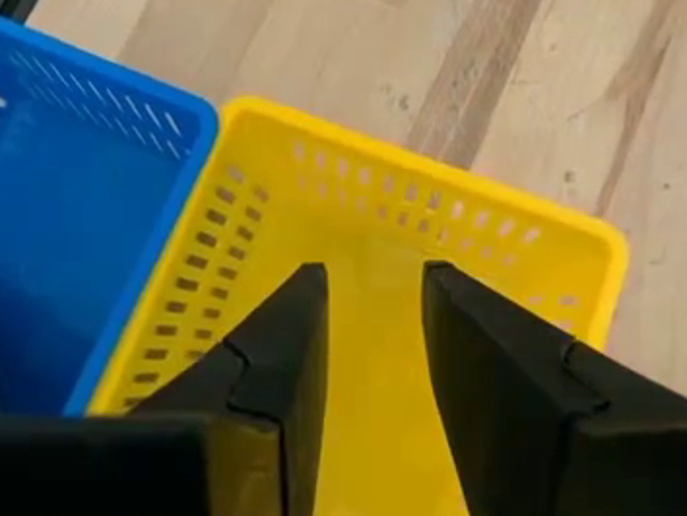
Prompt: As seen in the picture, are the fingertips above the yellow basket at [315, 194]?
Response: No.

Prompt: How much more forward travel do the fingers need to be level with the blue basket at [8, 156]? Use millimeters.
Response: Around 129 mm.

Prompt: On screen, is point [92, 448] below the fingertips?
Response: Yes.

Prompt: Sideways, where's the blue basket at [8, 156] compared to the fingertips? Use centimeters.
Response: 13 cm to the left.

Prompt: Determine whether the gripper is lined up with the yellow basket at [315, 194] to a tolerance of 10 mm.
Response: No.

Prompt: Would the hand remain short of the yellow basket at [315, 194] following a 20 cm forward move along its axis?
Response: No.

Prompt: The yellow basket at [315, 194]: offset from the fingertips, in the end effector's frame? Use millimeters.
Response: 10 mm to the left, 22 mm down and 99 mm forward.

